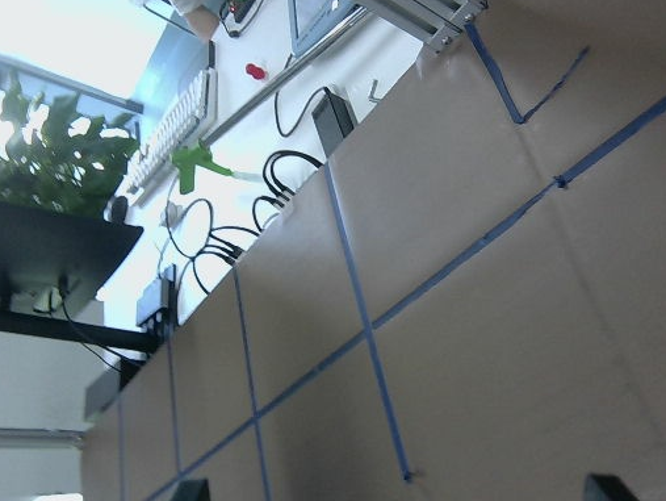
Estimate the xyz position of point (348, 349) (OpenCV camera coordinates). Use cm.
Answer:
(1.7, 10.8, 66.2)

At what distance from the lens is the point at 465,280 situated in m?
0.545

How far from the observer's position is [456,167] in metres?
0.583

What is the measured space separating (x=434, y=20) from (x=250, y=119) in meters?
0.600

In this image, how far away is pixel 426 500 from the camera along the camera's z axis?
53.4 cm

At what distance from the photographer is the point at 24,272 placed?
109.4 centimetres

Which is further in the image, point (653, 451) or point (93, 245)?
point (93, 245)

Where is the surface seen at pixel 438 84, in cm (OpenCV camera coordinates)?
(10.8, -17.0, 62.6)

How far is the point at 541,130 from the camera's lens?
1.677ft

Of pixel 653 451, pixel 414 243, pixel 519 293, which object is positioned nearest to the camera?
pixel 653 451

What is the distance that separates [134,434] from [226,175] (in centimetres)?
50.6

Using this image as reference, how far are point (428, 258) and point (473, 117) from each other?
0.460 feet

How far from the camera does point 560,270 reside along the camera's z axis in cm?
47.0

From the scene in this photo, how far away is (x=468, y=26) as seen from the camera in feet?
1.965

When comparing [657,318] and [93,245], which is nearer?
[657,318]

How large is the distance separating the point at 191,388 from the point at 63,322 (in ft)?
1.213

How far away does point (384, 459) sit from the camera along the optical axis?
58.5 centimetres

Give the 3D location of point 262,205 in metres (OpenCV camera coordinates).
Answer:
(-0.113, -0.071, 0.980)

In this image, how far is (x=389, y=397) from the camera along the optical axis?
596 mm

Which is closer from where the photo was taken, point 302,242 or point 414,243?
point 414,243

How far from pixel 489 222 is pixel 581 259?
0.100m

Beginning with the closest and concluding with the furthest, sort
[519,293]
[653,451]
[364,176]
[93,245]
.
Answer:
[653,451]
[519,293]
[364,176]
[93,245]

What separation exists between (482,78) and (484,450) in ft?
1.113
